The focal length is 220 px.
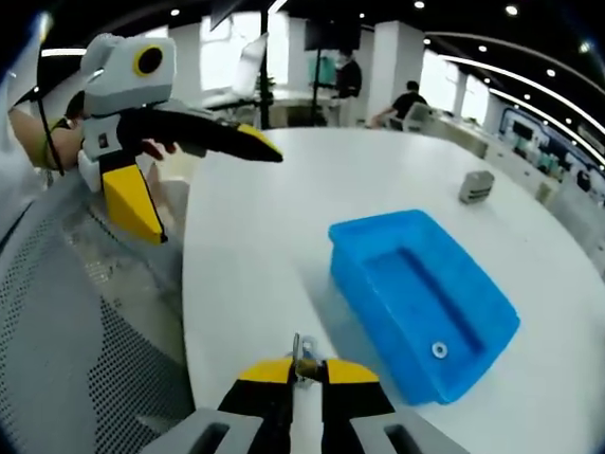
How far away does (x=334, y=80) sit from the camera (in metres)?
1.53

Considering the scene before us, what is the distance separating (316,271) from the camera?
8.78 inches

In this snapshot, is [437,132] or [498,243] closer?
[498,243]

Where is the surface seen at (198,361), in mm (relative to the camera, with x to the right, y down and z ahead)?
(-83, 103, 140)

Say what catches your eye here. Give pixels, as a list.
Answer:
- mesh chair [59,327]

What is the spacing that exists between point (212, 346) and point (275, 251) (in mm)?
122

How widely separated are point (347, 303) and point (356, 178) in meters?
0.27

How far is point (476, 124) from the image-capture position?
11.603 ft

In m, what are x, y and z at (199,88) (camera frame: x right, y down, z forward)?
(-1.753, -2.429, 3.027)

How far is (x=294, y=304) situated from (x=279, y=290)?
0.02 metres

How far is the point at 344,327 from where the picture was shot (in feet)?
0.57

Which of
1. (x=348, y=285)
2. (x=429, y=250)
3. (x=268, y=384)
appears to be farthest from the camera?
(x=429, y=250)

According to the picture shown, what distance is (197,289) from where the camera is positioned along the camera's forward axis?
0.643ft

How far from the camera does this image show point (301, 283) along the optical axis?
210mm

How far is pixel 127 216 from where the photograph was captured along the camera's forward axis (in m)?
0.08

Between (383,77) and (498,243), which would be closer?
(498,243)

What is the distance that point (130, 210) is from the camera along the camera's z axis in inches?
3.12

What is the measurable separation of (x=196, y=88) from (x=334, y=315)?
4.20 m
